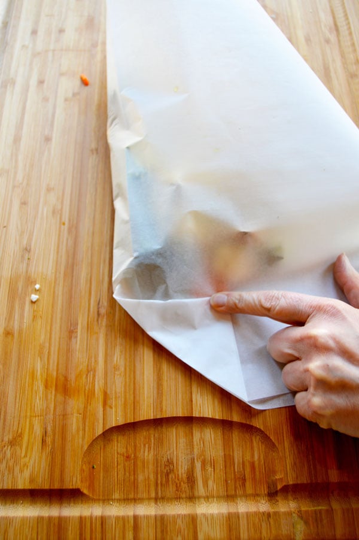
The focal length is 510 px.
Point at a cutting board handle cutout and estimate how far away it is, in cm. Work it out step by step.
Pixel: (180, 460)
Edges: (82, 463), (281, 458)
Apparent size = sqrt((281 - 82)^2 + (463 - 458)^2) = 199 px
True size: about 13.0 cm
Distance from the camera = focal length * true size / apparent size = 510 * 13.0 / 199 = 33.3 cm
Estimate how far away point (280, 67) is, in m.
0.360
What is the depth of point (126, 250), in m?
0.356
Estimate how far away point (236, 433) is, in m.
0.339
